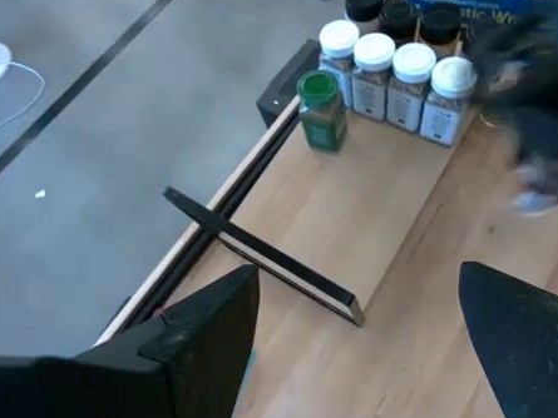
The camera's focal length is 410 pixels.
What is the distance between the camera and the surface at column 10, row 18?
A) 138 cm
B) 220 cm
B) 220 cm
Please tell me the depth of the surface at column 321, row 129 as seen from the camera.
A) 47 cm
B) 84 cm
A) 47 cm
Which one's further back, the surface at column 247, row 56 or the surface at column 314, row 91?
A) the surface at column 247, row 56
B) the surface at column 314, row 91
A) the surface at column 247, row 56
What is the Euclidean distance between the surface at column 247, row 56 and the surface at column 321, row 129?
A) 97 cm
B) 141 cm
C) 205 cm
B) 141 cm
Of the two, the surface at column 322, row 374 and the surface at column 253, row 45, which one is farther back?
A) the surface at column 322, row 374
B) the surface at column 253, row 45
B) the surface at column 253, row 45
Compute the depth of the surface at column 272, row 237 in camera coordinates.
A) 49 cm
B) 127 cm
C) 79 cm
A) 49 cm
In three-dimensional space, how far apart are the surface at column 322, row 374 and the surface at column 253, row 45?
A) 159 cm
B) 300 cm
A) 159 cm
